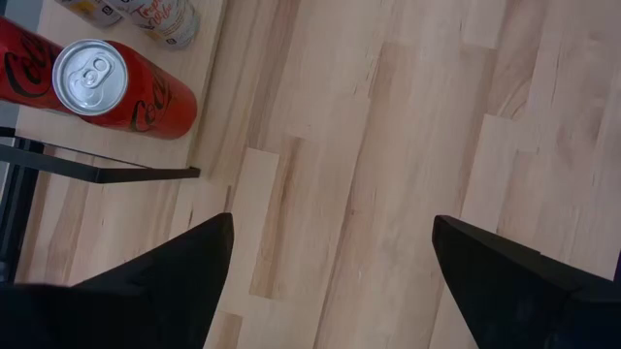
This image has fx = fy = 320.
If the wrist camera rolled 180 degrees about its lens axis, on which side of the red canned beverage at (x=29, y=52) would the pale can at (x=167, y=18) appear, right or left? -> Left.
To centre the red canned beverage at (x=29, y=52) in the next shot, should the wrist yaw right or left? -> Left.
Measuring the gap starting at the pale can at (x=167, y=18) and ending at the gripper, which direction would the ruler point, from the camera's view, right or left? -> Right.
